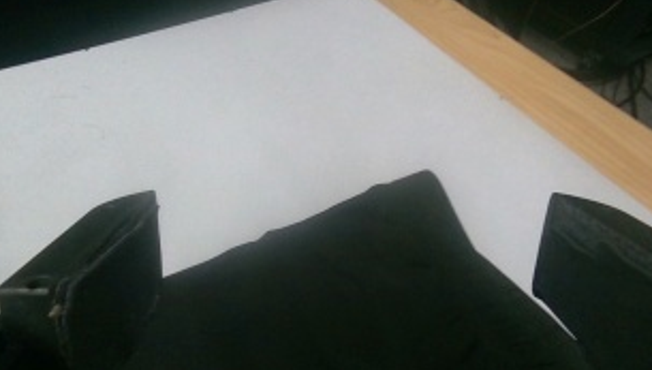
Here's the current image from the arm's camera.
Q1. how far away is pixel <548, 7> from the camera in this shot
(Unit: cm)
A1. Its depth is about 126.4 centimetres.

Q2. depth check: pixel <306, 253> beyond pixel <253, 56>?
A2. No

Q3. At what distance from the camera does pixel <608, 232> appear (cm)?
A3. Pixel <608, 232> sits about 7.9 centimetres away.

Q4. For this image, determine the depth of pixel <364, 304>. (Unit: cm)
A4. Roughly 22.1 centimetres from the viewpoint.

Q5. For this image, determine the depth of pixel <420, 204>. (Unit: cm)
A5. The camera is 25.0 centimetres from pixel <420, 204>.

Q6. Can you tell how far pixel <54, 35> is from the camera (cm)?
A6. Estimated at 46.5 centimetres.

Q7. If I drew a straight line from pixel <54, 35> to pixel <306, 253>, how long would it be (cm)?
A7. Roughly 40.2 centimetres in a straight line.

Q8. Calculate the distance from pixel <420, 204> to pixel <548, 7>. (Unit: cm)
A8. Close to 124.3 centimetres.

